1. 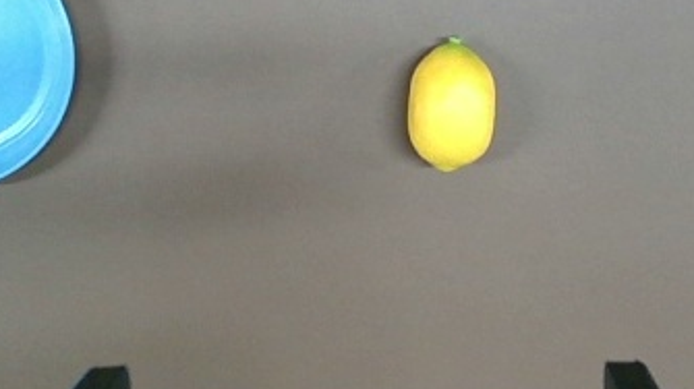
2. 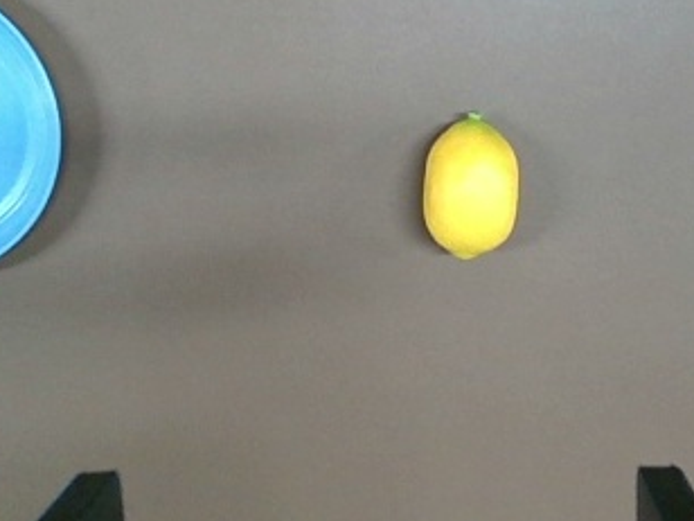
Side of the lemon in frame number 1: right.
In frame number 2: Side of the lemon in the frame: right.
